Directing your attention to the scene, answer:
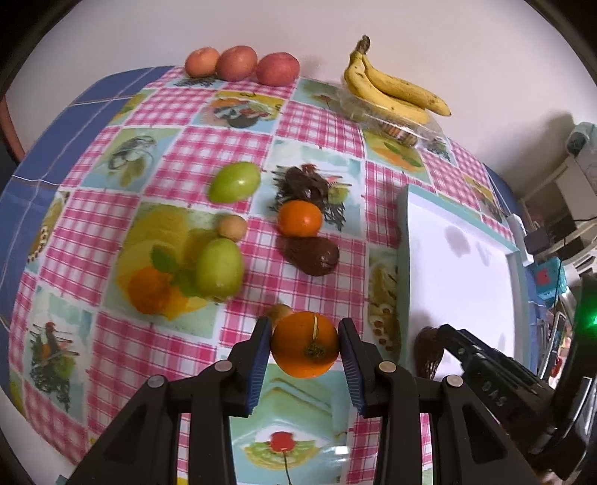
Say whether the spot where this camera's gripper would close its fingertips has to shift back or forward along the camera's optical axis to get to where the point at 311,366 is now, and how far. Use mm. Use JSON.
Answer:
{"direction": "back", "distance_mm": 33}

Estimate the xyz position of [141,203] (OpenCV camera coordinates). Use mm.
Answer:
(-166, -61, 188)

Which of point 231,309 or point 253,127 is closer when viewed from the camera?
point 231,309

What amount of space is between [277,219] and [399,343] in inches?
6.03

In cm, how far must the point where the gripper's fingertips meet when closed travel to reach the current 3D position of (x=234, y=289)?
5.9

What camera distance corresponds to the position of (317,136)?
0.895 ft

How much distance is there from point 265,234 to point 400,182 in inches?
7.82

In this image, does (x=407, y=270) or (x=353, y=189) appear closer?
(x=407, y=270)

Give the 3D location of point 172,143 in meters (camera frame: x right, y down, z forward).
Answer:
(-0.162, -0.150, 0.224)

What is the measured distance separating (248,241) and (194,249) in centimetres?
5.0

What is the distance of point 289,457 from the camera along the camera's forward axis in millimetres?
136

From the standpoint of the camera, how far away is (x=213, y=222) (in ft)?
0.66

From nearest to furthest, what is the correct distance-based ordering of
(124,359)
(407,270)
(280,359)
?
(280,359) < (124,359) < (407,270)

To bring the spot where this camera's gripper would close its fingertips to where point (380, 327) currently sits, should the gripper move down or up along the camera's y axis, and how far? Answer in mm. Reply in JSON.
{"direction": "down", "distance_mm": 26}

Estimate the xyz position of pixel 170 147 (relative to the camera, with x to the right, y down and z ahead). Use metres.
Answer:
(-0.162, -0.141, 0.221)

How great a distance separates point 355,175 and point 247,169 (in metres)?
0.14

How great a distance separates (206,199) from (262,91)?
250 millimetres

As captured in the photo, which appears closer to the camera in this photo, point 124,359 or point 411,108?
point 124,359

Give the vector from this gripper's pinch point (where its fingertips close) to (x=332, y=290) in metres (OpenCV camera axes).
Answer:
(0.027, -0.010, 0.073)

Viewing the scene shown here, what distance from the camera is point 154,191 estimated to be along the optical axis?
197 millimetres

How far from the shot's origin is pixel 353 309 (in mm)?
202

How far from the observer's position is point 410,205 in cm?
26.5

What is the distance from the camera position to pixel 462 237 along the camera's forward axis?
0.902 feet

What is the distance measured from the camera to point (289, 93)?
1.055 ft

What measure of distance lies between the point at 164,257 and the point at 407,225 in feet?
0.78

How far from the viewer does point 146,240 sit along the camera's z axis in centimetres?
17.8

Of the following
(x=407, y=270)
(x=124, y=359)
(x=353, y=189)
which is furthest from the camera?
(x=353, y=189)
